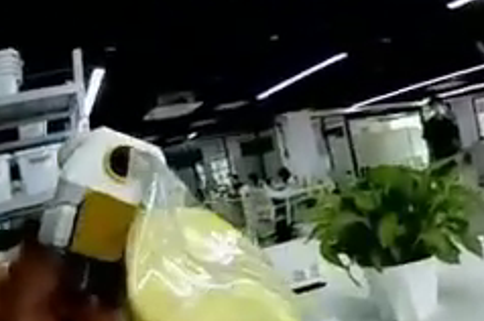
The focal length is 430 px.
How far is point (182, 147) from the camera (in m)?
5.787
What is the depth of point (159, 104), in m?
5.547
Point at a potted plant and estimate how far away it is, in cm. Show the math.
Pixel: (403, 218)
Endpoints: (362, 270), (459, 176)
Size in pixels = sqrt((459 - 362)^2 + (270 - 176)^2) = 135 px
Physical size ≈ 26.3 cm
Distance from the camera = focal length * physical size / size in pixels = 430 * 26.3 / 135 = 83.8 cm
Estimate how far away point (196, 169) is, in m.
5.833
